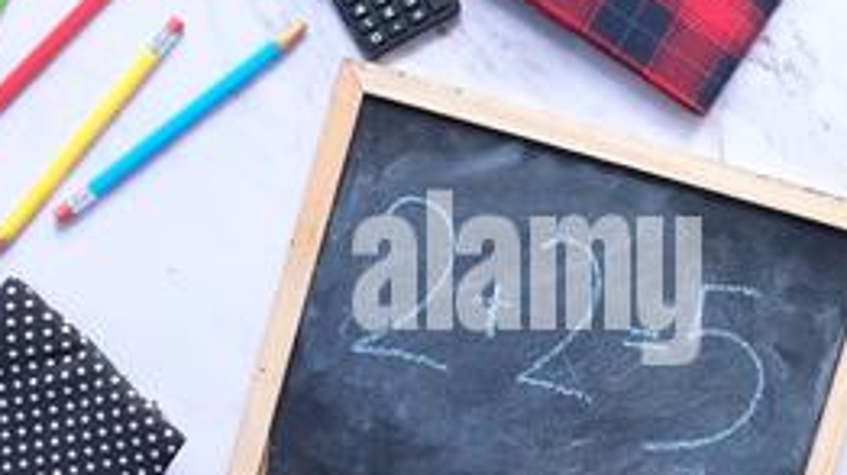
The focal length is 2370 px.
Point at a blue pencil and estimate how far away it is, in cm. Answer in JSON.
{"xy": [179, 124], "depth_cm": 125.3}
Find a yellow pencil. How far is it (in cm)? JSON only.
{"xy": [85, 140], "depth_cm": 125.1}
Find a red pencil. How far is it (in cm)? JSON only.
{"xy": [56, 40], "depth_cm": 125.1}
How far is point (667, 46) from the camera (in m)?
1.253
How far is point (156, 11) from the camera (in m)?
1.259
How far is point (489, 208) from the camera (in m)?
1.259
